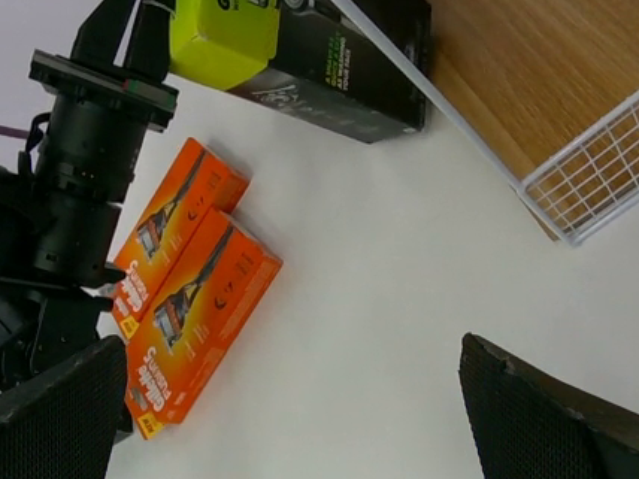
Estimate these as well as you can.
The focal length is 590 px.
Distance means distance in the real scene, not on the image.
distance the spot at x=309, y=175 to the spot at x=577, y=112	8.7 inches.
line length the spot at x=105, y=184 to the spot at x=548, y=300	10.7 inches.
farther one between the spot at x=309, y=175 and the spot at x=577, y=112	The spot at x=309, y=175.
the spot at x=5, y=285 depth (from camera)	12.9 inches.
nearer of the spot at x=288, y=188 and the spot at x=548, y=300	The spot at x=548, y=300.
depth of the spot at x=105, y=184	13.8 inches.
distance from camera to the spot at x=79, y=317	13.7 inches.
